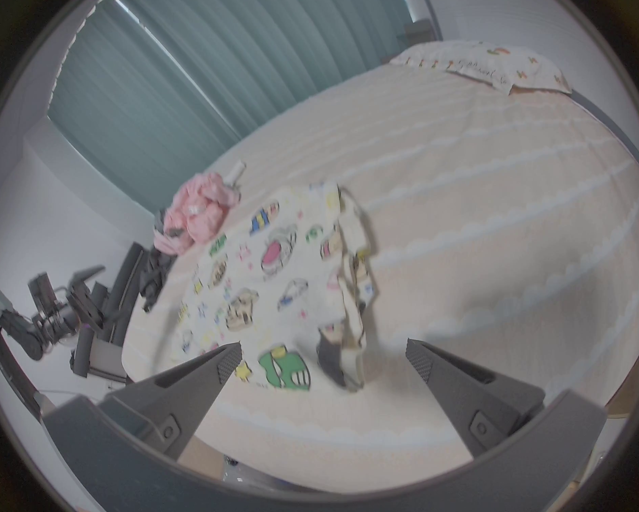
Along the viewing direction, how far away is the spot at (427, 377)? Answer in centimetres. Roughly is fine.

~6 centimetres

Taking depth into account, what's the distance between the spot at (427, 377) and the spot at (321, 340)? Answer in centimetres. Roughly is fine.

~9 centimetres

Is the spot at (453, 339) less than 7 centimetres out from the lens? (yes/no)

no

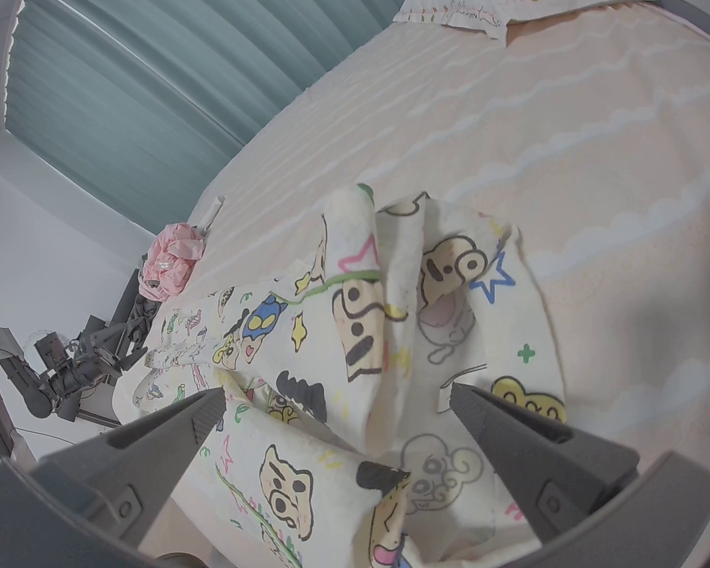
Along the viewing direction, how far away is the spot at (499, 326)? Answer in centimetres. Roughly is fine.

~11 centimetres

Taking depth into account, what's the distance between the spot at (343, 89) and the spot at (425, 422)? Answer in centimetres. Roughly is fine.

~66 centimetres

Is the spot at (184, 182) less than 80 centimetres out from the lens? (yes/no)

no

